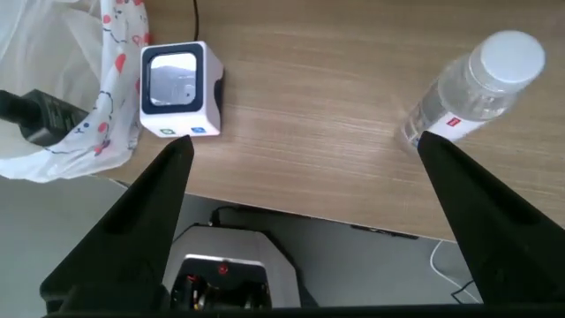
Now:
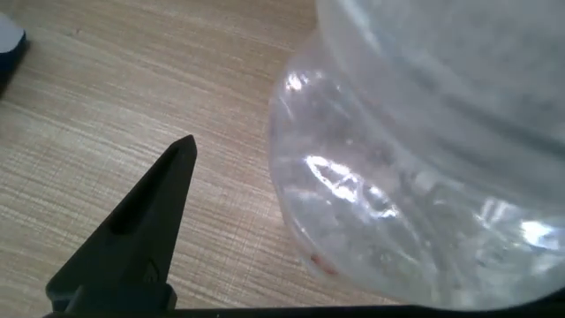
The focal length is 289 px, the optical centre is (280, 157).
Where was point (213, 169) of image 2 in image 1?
[351, 115]
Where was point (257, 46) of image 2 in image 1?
[352, 41]
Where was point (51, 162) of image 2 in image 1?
[266, 130]
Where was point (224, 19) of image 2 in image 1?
[327, 28]
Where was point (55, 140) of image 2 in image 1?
[263, 119]
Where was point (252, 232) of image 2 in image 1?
[381, 141]
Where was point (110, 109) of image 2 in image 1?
[284, 96]
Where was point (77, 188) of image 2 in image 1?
[285, 139]
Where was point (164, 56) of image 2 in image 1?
[301, 60]
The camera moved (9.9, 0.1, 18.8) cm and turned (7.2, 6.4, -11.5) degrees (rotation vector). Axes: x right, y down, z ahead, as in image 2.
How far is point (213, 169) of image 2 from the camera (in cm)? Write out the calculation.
Same point in image 1: (351, 115)
Lens distortion: small
Corrected for the turn = (351, 115) rotated by (-7.2, -6.4, 11.5) degrees = (320, 163)
Shift in x = 320 − 213 = 107 px
Pixels from centre = 320 − 280 = 40 px
Depth = (focal length × move right − pixels from centre × move ahead) ÷ shift = (289 × 9.9 − 40 × 18.8) ÷ 107 = (2861.1 − 752) ÷ 107 = 2109.1 ÷ 107 = 19.7 cm
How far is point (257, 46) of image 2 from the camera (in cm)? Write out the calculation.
Same point in image 1: (352, 41)
Lens distortion: small
Corrected for the turn = (352, 41) rotated by (-7.2, -6.4, 11.5) degrees = (333, 96)
Shift in x = 333 − 257 = 76 px
Pixels from centre = 333 − 280 = 53 px
Depth = (focal length × move right − pixels from centre × move ahead) ÷ shift = (289 × 9.9 − 53 × 18.8) ÷ 76 = (2861.1 − 996.4) ÷ 76 = 1864.7 ÷ 76 = 24.5 cm
